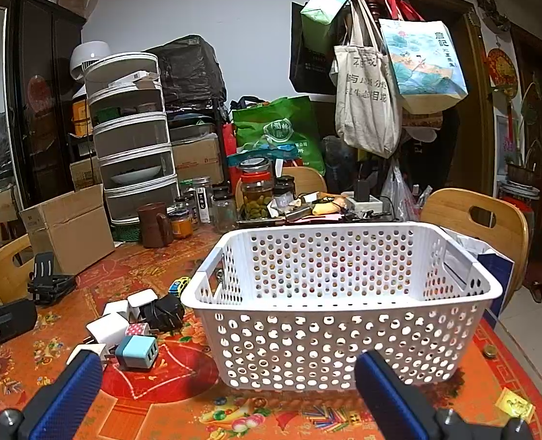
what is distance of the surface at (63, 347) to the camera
Roughly 34.8cm

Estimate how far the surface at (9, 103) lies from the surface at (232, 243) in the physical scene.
Roughly 163.1cm

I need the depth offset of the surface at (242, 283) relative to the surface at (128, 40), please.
Roughly -97.9cm

